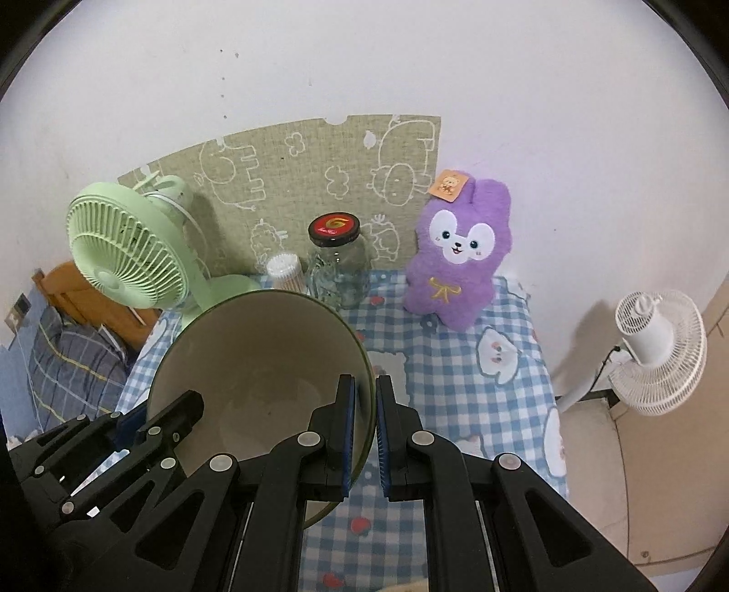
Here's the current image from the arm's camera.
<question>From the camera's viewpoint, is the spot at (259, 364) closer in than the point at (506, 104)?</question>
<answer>yes</answer>
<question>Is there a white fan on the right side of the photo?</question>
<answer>Yes, a white fan is visible on the right side.</answer>
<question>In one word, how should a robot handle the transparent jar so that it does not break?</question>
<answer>Gently</answer>
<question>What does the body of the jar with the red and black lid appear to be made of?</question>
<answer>Clear glass or plastic</answer>
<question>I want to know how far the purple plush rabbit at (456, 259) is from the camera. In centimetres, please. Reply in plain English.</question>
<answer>34.8 cm, roughly.</answer>
